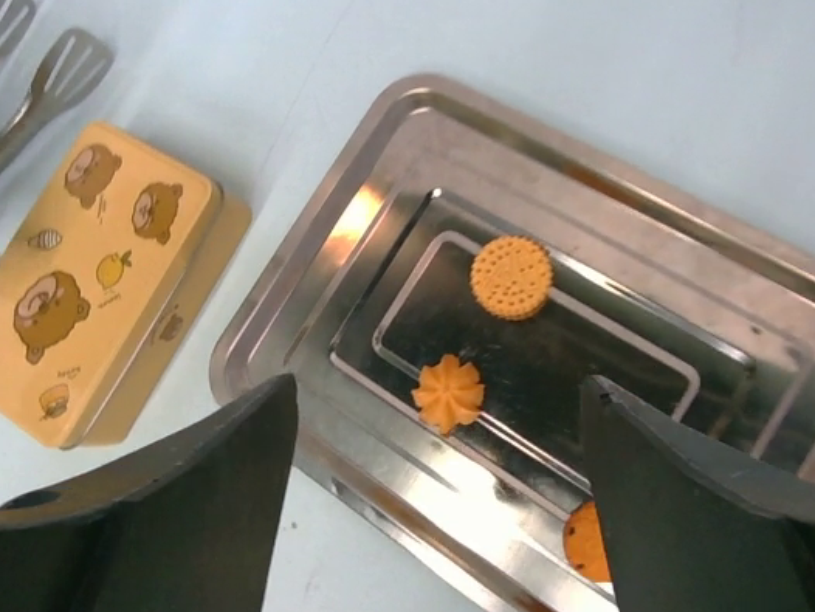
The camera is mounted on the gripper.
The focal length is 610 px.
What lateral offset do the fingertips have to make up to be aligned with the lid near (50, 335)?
Probably 242mm left.

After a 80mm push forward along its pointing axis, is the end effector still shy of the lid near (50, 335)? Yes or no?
Yes

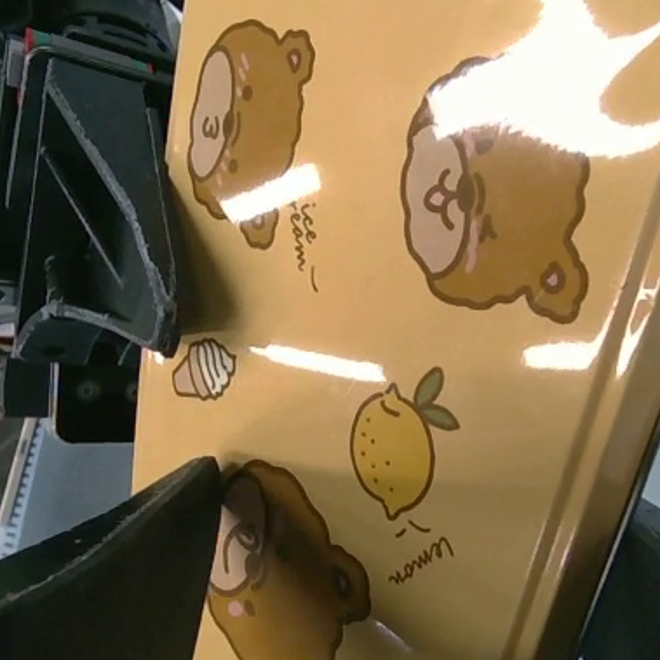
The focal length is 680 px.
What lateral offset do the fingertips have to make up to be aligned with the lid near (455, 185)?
Probably 11mm right.

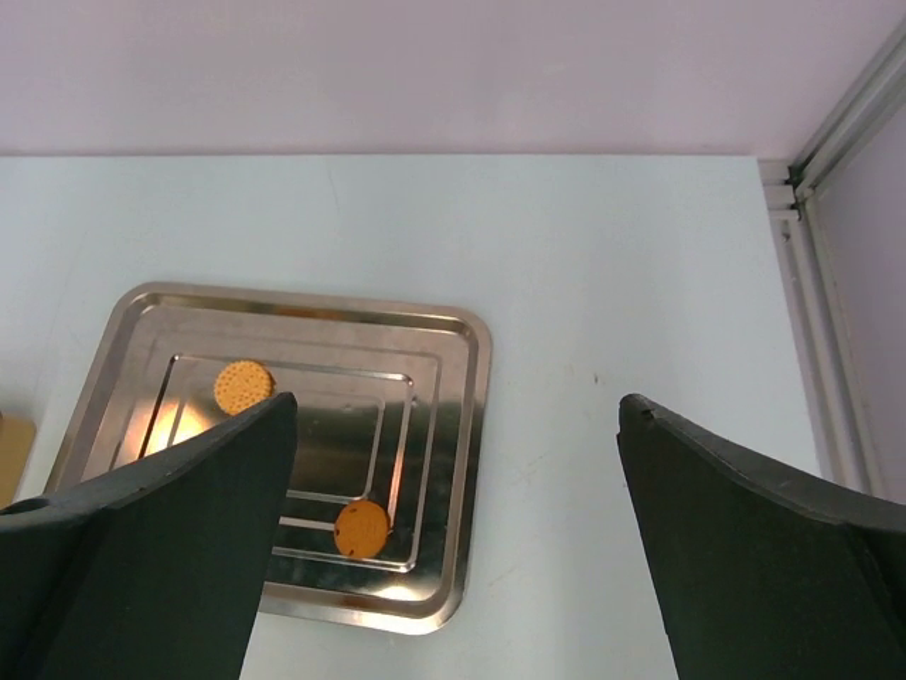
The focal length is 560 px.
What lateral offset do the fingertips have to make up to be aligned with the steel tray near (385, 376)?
Probably 62mm left.

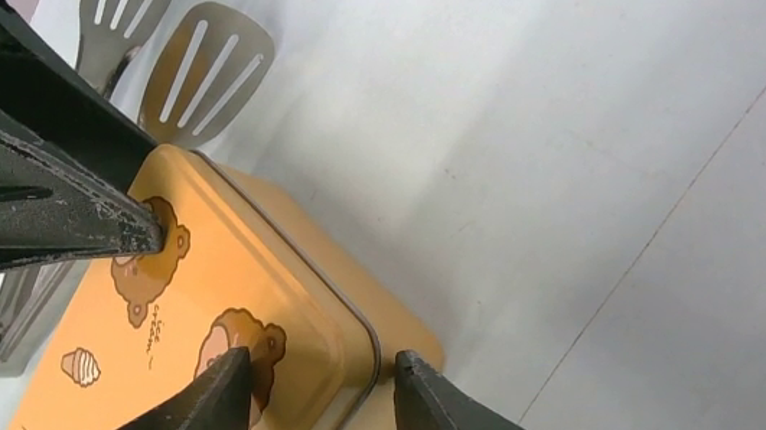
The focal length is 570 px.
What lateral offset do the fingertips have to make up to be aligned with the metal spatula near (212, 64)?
Probably 48mm left.

